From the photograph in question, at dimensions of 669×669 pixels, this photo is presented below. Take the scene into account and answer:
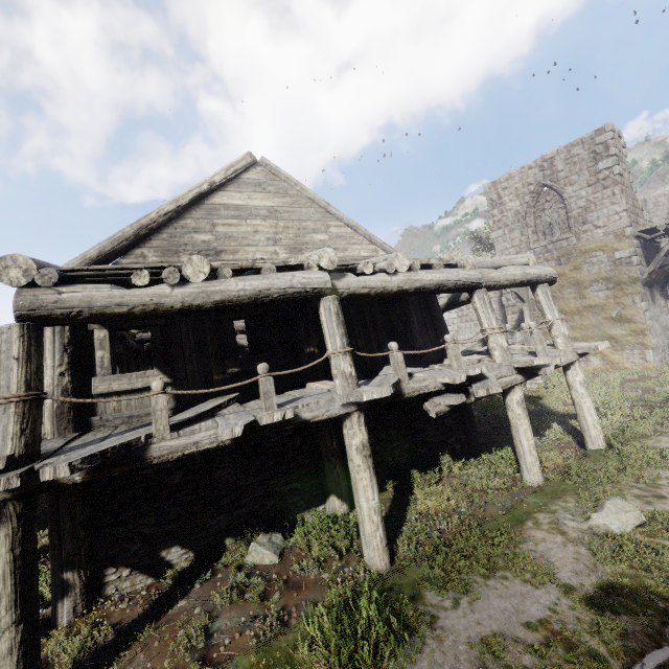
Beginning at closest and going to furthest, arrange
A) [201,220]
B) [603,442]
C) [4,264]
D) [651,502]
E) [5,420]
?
[5,420], [4,264], [651,502], [201,220], [603,442]

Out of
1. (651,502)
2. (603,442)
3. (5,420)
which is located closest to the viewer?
(5,420)

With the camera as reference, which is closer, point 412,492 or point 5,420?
point 5,420

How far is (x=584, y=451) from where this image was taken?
8969 mm

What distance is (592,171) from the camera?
51.7 feet

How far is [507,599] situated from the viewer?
13.9 ft

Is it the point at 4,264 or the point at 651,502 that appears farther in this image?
the point at 651,502

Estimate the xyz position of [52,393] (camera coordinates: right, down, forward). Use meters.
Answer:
(-4.85, 1.02, 5.76)

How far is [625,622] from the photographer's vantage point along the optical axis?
3732mm

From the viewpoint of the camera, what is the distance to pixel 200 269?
5398 millimetres

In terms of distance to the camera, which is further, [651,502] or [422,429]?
[422,429]

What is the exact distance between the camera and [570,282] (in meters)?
16.9

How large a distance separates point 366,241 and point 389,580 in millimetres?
7920

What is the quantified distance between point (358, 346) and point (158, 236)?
5.42m

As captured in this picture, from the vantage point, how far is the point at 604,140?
15258 mm

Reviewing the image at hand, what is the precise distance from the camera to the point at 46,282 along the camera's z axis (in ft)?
14.9

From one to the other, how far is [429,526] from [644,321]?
49.4ft

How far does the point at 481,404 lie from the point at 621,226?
10152mm

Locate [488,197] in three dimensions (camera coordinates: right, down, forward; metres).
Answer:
(9.10, -8.11, 19.73)

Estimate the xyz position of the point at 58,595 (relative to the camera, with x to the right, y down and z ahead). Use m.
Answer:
(-4.41, 4.16, 5.33)

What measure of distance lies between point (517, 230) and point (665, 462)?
1472cm

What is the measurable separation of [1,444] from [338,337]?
15.3ft

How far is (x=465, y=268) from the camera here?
26.9 feet
